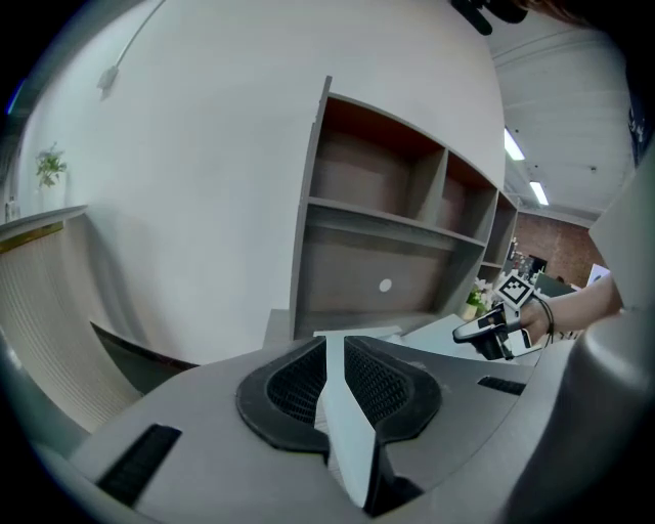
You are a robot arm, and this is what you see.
Give me the range from the camera to the spot at pixel column 426, row 331. I need it in millimetres.
=> ~445 millimeters
Tell me if the spot at pixel column 326, row 286 is nearer to the camera than 200 millimeters. Write 1 for yes and 0 for no.
=> 0
Depth reading at the spot at pixel column 386, row 329 in millimetres?
=> ~378 millimeters
how much behind the spot at pixel column 248, row 358 is the spot at pixel column 188, row 294
I need it in millimetres.
=> ~332 millimeters
how far away is the spot at pixel column 206, row 213 from the camera in this shot
I need it in millimetres.
=> ~344 millimeters
Would you say the spot at pixel column 326, row 323 sits under 600 millimeters away from the camera? Write 1 for yes and 0 for no.
=> 1
What's the spatial distance between the spot at pixel column 206, row 213 and the spot at pixel column 426, row 331 in millimetres?
=> ~756 millimeters
